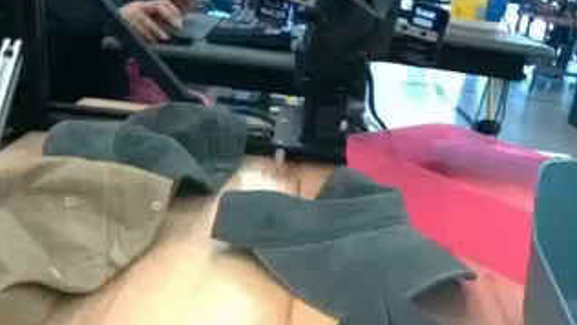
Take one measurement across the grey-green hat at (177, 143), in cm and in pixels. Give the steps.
True size ≈ 18.7 cm
Endpoints: (68, 120), (241, 157)
Size in pixels = √((241 − 68)² + (157 − 120)²) = 177 px
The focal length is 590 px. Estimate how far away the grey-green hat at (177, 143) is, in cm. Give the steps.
Depth = focal length × true size / size in pixels = 590 × 18.7 / 177 = 62.3 cm
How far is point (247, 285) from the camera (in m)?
0.457
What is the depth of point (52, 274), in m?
0.377
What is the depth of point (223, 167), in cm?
66.5
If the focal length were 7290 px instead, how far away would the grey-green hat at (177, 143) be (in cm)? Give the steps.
Depth = focal length × true size / size in pixels = 7290 × 18.7 / 177 = 770.2 cm
